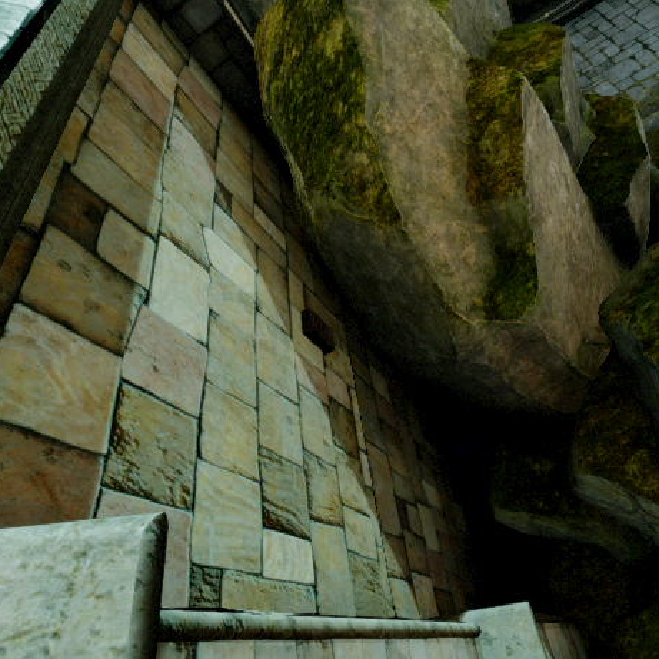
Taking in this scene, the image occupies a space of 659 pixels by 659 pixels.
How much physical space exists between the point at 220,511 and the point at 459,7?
6226 millimetres

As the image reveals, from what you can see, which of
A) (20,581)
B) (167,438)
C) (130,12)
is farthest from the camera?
(130,12)

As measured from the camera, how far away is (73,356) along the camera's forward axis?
2.58 m

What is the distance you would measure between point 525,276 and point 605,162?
9.00ft

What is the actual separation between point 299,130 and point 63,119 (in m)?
2.37

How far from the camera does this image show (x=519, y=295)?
14.9 ft

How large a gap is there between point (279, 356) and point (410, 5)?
362 centimetres

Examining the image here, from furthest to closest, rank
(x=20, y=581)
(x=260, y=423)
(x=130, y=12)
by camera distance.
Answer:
(x=130, y=12)
(x=260, y=423)
(x=20, y=581)

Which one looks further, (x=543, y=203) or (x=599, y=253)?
(x=599, y=253)

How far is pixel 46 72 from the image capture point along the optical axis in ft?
9.71

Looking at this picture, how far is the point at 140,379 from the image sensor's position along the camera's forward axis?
9.53 ft

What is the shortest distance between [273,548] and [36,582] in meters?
2.40

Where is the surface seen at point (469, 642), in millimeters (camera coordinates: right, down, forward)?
(1176, 2630, 3561)

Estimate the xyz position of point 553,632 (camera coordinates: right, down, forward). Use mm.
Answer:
(2509, 3391, 4672)

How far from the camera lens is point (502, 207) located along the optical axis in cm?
459

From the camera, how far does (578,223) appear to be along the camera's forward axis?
539cm

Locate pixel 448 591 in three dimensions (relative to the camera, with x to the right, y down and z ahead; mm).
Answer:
(1559, 3436, 5638)

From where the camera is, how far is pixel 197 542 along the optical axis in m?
2.68

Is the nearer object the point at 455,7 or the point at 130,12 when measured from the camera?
the point at 130,12

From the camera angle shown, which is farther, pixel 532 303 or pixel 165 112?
pixel 165 112

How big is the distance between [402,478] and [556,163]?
4.27 m

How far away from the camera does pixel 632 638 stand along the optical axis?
5.02m

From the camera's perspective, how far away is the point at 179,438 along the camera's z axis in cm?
294
